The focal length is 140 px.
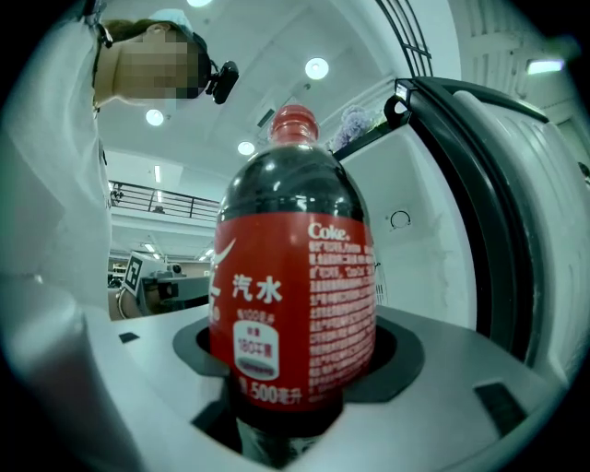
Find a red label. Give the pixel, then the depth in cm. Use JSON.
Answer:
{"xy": [276, 313], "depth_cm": 4.6}

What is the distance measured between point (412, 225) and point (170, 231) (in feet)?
15.107

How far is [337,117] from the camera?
3045mm

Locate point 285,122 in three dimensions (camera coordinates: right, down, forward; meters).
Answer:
(-0.007, -0.072, 0.078)

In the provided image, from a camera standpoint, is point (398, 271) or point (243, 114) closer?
point (398, 271)

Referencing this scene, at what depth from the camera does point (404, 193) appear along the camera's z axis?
234 mm

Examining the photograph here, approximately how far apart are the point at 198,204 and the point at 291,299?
4985 millimetres

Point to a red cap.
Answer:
[296,121]

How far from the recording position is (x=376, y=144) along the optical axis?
151 millimetres

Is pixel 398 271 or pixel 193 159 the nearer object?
pixel 398 271

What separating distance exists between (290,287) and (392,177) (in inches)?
9.72

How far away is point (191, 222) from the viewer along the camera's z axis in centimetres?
342.2

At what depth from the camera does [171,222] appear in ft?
9.967

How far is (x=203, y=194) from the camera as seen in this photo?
4.026 metres

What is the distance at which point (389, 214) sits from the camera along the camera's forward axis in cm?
30.8

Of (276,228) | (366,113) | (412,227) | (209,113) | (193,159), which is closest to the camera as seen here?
(276,228)

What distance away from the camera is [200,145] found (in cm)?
344.1

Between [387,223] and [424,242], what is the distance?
3.87 inches

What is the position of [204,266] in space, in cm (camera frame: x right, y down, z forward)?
(-363.9, 138.2, 488.3)
